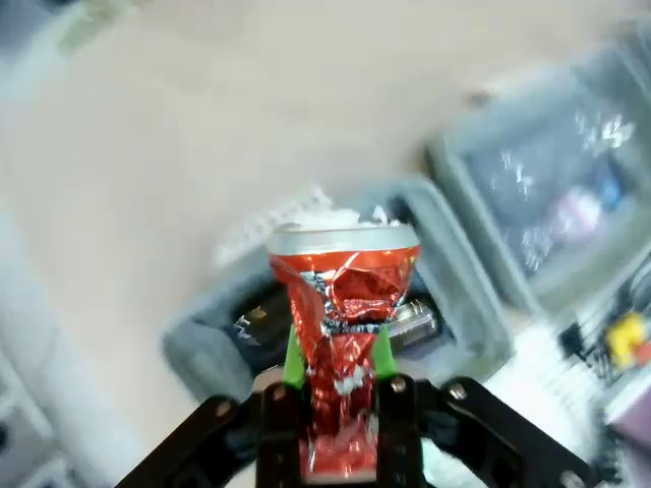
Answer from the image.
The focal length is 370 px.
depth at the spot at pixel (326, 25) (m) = 0.358
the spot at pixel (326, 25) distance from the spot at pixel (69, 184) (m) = 0.344
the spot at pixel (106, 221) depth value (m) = 0.360
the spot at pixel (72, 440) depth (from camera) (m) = 0.379
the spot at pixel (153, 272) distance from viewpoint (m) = 0.369
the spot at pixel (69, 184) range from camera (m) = 0.353
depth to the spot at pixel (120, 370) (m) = 0.375
